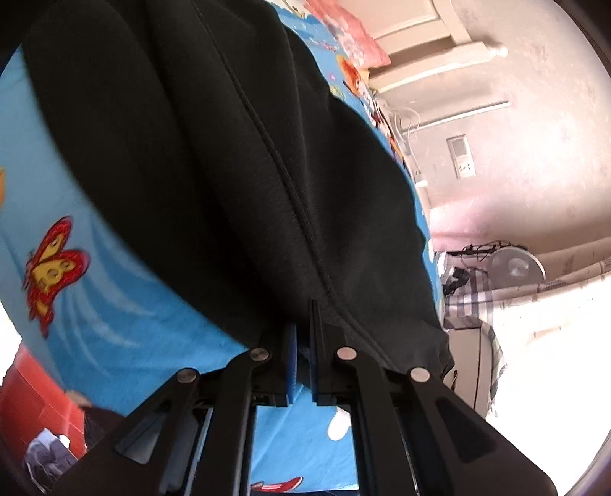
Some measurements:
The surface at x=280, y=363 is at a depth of 8 cm.
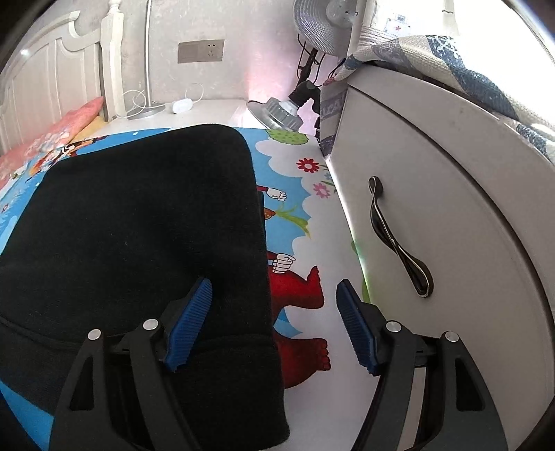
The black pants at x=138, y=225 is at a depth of 13 cm.
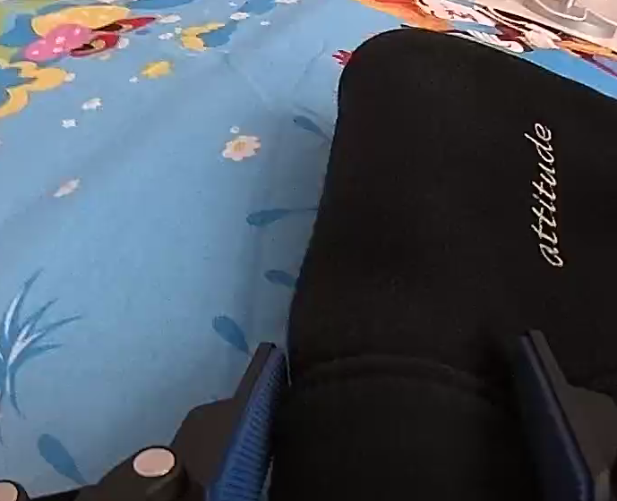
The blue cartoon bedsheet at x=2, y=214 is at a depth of 19 cm.
